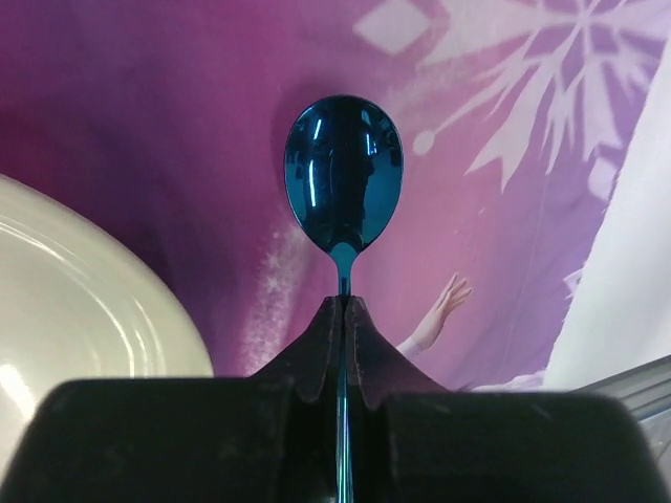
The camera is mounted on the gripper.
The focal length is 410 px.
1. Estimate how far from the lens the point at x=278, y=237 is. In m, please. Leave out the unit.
0.156
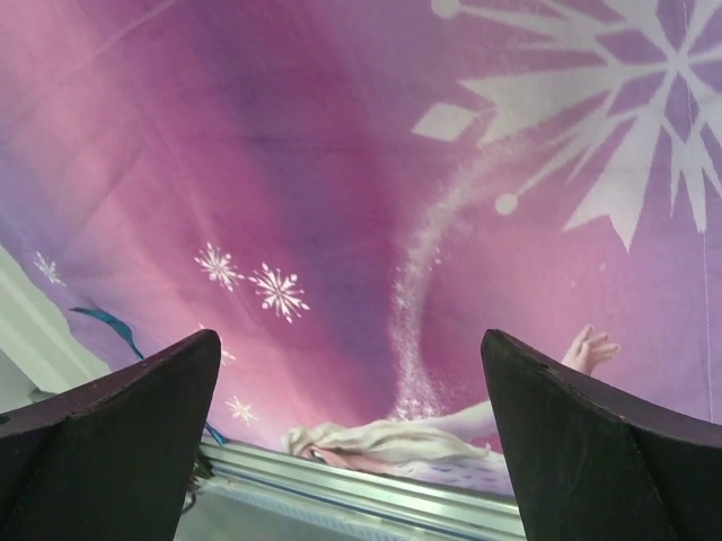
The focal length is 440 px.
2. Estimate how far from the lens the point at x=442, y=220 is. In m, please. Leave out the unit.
0.208
